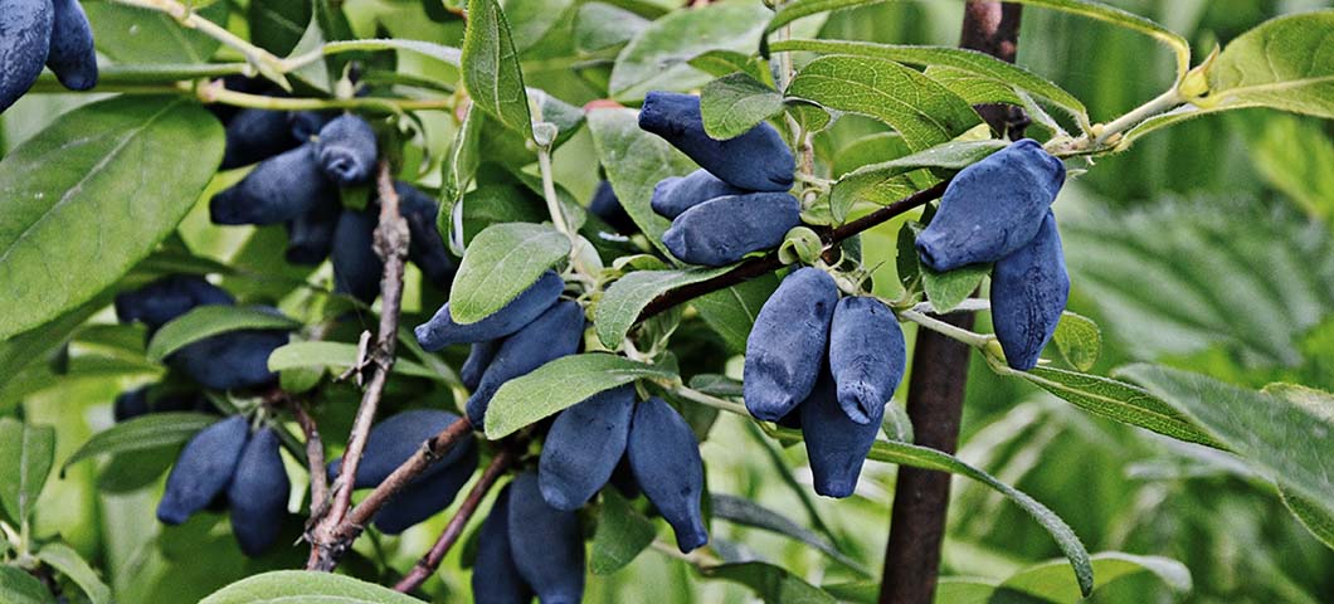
Quick question, how long is the elongated blue fruit located at (x=1030, y=296), in metres? Answer in JSON. -> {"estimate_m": 0.022}
I'd like to know the width of the elongated blue fruit located at (x=1030, y=296). Give it in metres. Answer in JSON. -> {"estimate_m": 0.010}
Ignore everything else; how wide is the brown branch located at (x=457, y=522), in metres? Answer in JSON. -> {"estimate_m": 0.003}
the depth at the green leaf located at (x=886, y=97), in metres? Answer in JSON. -> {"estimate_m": 0.319}
